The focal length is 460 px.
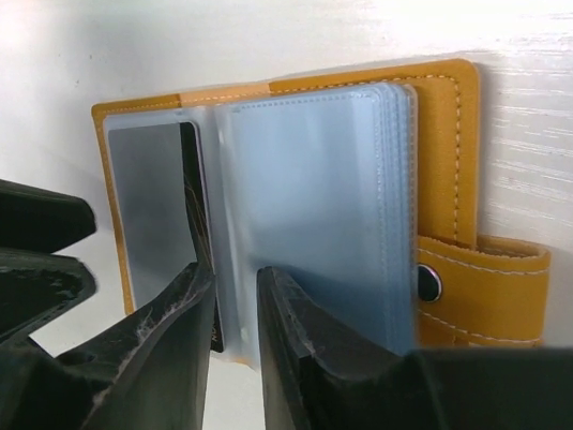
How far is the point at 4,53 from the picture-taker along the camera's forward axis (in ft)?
0.81

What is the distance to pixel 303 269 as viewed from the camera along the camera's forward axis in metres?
0.14

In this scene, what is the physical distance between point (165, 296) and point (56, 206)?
100 millimetres

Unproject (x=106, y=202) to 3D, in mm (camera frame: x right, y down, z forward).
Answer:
(-89, -6, 220)

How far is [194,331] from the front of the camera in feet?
0.36

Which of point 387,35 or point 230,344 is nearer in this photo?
point 387,35

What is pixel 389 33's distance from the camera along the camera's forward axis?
4.73 inches

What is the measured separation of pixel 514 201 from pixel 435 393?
9.1 cm

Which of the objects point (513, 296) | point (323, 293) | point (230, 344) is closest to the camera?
point (513, 296)

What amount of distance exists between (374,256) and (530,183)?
0.04 metres

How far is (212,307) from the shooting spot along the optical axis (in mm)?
143

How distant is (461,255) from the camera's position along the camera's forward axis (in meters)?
0.11

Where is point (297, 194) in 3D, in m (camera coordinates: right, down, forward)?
(0.003, -0.006, 0.135)

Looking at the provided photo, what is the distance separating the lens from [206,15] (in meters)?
0.15

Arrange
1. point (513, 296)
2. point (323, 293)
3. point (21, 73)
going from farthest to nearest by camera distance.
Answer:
point (21, 73) > point (323, 293) > point (513, 296)

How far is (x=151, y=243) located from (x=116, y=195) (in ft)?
0.10

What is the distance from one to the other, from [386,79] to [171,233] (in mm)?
100

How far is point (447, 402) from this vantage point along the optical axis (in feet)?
0.11

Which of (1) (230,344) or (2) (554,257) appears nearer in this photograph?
(2) (554,257)

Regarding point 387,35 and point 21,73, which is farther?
point 21,73

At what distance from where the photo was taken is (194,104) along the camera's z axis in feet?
0.53

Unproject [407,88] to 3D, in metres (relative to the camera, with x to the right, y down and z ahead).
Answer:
(0.029, -0.031, 0.115)

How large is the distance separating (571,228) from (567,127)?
22 mm
